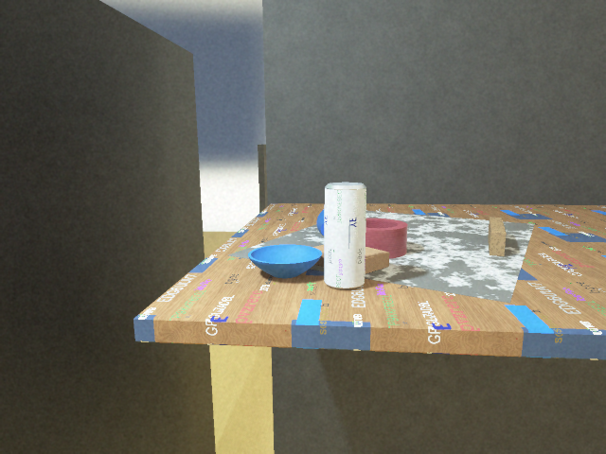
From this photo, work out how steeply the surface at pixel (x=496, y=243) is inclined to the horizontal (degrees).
90°
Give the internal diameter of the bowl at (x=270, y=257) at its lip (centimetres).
9.7 centimeters
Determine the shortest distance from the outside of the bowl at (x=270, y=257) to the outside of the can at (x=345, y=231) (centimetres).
1.4 centimeters
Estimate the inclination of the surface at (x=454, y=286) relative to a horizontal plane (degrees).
0°
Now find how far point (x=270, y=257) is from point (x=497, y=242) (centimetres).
37.0 centimeters
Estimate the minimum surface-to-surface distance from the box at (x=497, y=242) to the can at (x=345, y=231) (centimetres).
26.0 centimeters
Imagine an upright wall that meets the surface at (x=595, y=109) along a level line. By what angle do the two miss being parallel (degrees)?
0°
